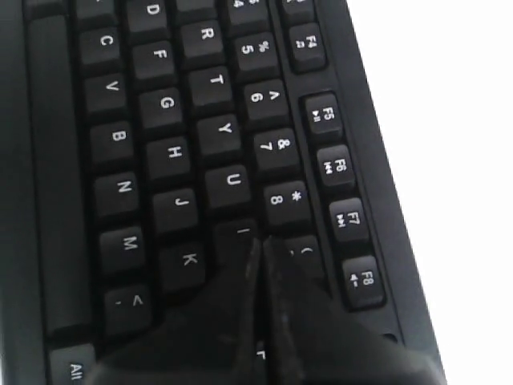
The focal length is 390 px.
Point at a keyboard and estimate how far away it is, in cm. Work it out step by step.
Pixel: (198, 130)
Edge pixels: (36, 192), (387, 166)
Apparent size = √((387 − 36)² + (192 − 166)²) = 352 px
Actual size ≈ 12.4 cm
Distance = focal length × actual size ÷ apparent size = 390 × 12.4 ÷ 352 = 13.7 cm
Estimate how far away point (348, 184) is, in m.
0.136
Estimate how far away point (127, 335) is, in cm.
12.8
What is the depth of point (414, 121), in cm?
16.7
